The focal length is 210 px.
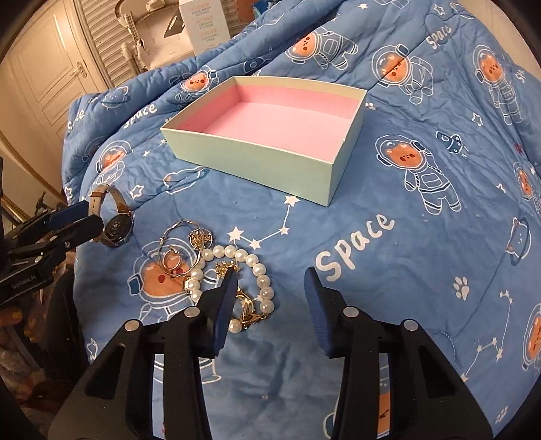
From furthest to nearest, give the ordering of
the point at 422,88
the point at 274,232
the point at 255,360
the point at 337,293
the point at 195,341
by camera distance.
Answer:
1. the point at 422,88
2. the point at 274,232
3. the point at 255,360
4. the point at 337,293
5. the point at 195,341

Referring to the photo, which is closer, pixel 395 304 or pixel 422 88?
pixel 395 304

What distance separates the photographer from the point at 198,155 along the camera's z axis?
0.680 ft

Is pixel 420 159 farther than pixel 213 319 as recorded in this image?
Yes

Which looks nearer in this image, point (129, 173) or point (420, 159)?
point (420, 159)

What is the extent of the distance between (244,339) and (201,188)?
148 millimetres

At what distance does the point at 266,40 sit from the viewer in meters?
0.255

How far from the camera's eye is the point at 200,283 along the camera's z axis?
0.148m

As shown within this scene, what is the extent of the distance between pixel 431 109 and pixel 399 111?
0.057 metres

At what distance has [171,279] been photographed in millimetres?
150

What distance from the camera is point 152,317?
13.1 centimetres

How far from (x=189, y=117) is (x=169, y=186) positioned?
0.315 ft

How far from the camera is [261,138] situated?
237 millimetres

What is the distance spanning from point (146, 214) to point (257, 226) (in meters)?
0.125

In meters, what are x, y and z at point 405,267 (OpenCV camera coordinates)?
(0.102, 0.037, 0.129)

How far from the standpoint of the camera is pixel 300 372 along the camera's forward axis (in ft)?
0.344

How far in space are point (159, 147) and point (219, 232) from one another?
18.2cm

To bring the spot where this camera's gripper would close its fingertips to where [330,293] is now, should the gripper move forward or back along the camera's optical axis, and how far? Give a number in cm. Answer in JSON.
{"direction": "back", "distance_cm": 4.1}

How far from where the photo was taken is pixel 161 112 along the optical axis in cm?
29.2

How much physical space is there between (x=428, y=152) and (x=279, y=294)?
231 millimetres

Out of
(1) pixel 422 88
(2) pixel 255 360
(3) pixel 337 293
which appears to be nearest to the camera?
(3) pixel 337 293

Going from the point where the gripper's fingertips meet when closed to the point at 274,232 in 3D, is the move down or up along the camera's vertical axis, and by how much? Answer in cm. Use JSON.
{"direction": "up", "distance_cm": 2.6}

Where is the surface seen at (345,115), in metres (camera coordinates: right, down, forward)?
(0.097, -0.133, 0.233)

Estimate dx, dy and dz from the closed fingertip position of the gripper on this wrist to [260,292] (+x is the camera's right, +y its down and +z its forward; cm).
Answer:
(-0.8, 1.5, 0.7)

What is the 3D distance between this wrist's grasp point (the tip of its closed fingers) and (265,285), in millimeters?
15

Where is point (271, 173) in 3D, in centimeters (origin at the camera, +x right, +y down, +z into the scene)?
(0.1, -3.8, 17.1)

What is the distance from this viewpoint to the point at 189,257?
16.1cm
